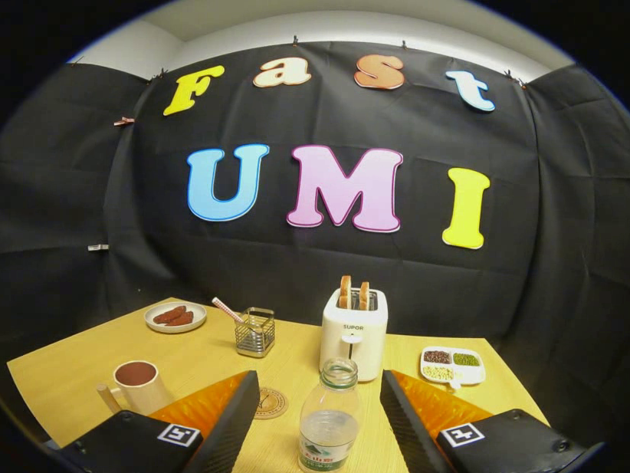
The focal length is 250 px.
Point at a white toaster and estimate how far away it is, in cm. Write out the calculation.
Position in the image: (352, 327)
Edges: (322, 330), (385, 337)
Size in the image = √((385 - 322)² + (337 - 330)²) = 63 px
True size ≈ 11.6 cm
Distance = focal length · true size / size in the image = 250 · 11.6 / 63 = 46.0 cm
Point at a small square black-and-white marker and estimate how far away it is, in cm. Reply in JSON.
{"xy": [461, 435], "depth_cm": 6.0}
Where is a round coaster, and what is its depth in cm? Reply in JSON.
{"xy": [271, 406], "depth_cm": 36.5}
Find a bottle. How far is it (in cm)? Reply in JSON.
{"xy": [329, 414], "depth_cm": 18.6}
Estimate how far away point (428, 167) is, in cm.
68.8
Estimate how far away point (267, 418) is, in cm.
33.7
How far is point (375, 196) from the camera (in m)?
0.73
